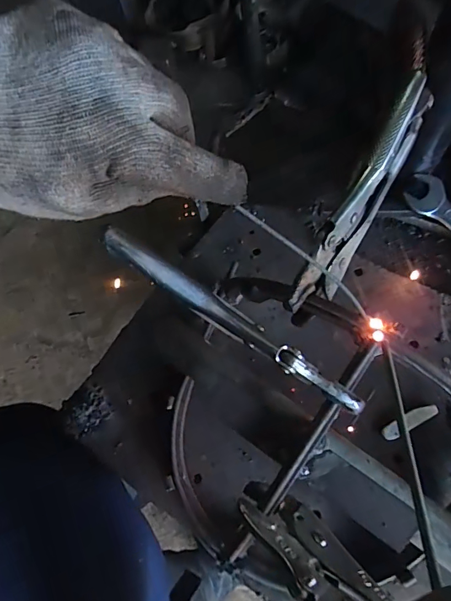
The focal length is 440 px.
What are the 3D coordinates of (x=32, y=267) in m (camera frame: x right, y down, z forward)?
(-0.590, -0.102, 1.335)

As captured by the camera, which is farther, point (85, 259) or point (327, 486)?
point (85, 259)

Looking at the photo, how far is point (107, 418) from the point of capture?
380 millimetres

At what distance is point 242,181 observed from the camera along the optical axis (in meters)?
0.243

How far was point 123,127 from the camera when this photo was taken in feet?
0.595

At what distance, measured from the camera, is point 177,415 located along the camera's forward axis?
1.181ft

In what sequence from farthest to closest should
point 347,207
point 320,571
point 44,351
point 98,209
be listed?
point 44,351, point 347,207, point 320,571, point 98,209

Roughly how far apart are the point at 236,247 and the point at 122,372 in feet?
0.515

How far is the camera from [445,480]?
1.121ft

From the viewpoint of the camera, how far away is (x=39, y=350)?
1279mm

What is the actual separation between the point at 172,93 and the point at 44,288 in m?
1.240

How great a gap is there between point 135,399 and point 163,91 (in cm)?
26.7

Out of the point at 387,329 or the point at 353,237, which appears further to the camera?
the point at 353,237

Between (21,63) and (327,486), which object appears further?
(327,486)

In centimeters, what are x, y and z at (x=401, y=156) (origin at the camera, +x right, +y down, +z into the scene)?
(12.1, -9.9, 30.1)

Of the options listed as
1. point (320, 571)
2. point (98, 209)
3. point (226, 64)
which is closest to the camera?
point (98, 209)

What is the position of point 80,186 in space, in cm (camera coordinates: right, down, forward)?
(-6.6, -5.2, 20.0)

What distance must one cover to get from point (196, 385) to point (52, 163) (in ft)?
0.797

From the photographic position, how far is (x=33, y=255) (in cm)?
134.0

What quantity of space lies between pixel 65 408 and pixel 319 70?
0.468 meters

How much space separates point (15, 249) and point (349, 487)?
4.356ft

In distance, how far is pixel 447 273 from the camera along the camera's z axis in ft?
1.364

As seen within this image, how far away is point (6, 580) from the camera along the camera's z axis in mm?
221
